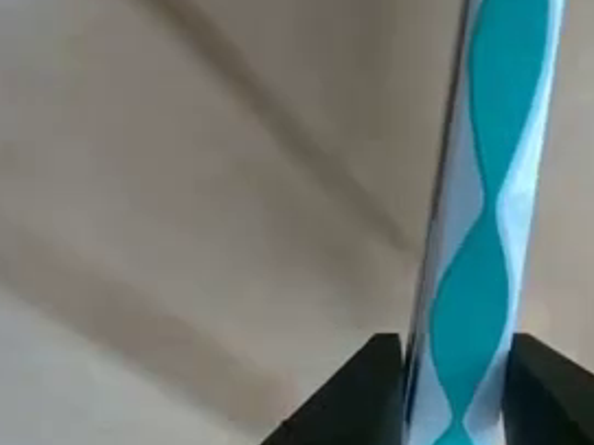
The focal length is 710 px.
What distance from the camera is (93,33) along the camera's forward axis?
8.9cm

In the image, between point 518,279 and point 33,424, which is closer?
point 518,279

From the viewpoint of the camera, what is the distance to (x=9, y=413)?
119 millimetres

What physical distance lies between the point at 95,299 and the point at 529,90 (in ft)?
0.225

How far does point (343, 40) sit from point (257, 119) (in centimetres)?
1.5

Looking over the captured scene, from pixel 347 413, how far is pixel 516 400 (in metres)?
0.031

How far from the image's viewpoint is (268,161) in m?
0.101

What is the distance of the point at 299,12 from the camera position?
9.1cm

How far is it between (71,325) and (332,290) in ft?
0.129

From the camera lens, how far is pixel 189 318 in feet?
0.373

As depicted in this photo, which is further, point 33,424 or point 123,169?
point 33,424

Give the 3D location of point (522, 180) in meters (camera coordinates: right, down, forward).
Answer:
(0.028, -0.005, 0.086)

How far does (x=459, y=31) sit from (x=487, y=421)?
0.177ft

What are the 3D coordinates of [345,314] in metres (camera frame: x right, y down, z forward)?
(0.008, 0.015, 0.118)

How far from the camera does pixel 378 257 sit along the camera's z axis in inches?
4.42

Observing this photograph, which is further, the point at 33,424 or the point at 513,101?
the point at 33,424

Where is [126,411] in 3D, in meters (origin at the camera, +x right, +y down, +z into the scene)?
(-0.028, 0.031, 0.122)

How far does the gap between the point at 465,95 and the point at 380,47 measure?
1.5 cm

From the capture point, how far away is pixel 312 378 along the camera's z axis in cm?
12.4

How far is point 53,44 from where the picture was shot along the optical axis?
90mm

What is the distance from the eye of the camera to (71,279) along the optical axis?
0.107 metres
